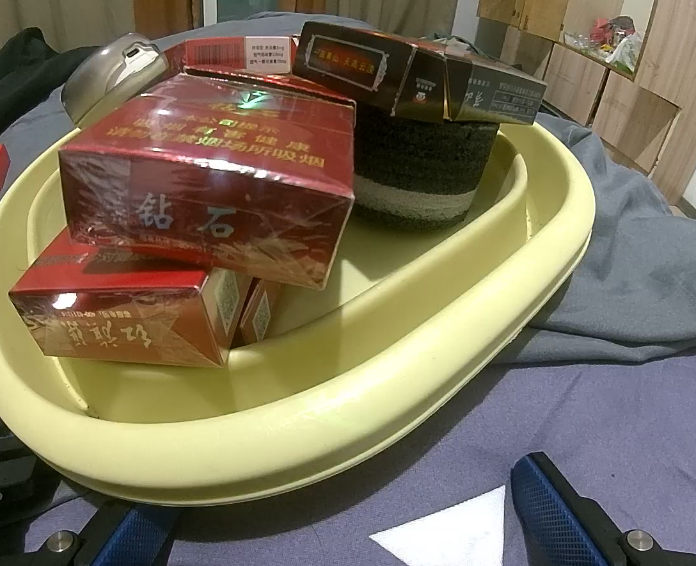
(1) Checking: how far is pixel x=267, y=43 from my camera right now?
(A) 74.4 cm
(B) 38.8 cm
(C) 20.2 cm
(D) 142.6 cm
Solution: C
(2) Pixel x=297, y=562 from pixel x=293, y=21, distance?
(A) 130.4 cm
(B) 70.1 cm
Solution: B
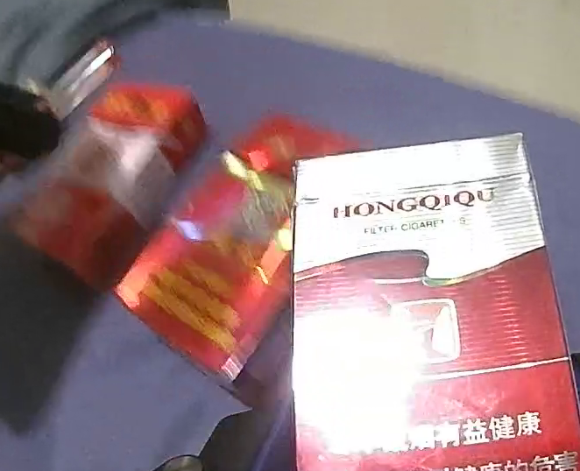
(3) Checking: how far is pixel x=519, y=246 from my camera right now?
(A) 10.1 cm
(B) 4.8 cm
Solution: A
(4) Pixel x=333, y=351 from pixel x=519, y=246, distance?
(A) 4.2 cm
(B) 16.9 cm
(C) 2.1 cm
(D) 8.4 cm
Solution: A
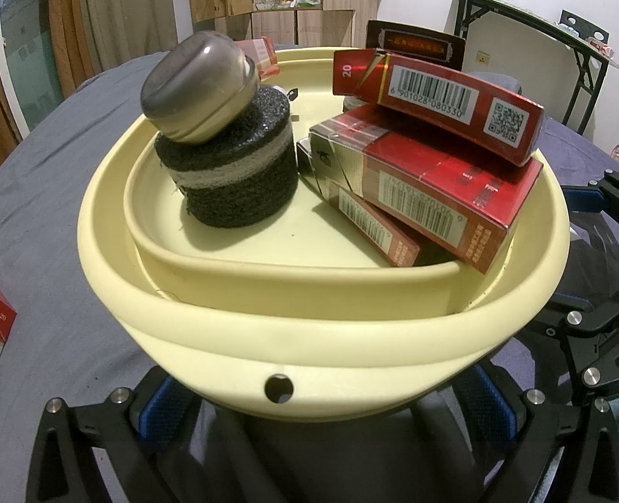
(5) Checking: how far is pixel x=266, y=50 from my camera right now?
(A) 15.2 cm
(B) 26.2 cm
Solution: A
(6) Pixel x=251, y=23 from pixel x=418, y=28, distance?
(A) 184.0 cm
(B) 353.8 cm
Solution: A
